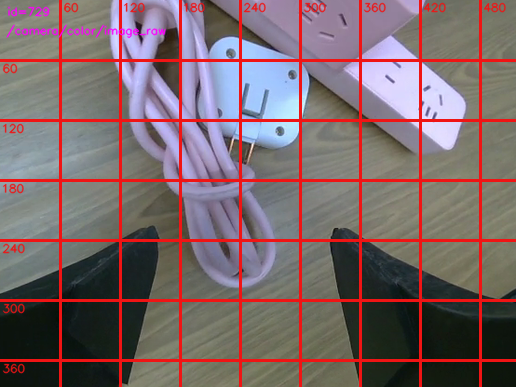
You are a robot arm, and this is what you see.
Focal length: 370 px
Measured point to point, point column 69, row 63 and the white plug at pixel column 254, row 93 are four inches apart.
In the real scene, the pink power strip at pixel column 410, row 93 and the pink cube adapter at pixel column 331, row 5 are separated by four inches, point to point.
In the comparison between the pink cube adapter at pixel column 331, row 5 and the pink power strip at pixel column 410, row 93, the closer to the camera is the pink cube adapter.
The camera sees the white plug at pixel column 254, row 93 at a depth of nine inches.
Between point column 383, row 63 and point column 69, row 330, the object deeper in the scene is point column 383, row 63.
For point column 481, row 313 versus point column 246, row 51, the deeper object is point column 246, row 51.
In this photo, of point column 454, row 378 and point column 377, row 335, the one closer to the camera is point column 454, row 378.
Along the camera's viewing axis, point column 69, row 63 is eight inches out.
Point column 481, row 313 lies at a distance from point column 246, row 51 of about eight inches.
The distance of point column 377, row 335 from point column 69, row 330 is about three inches.
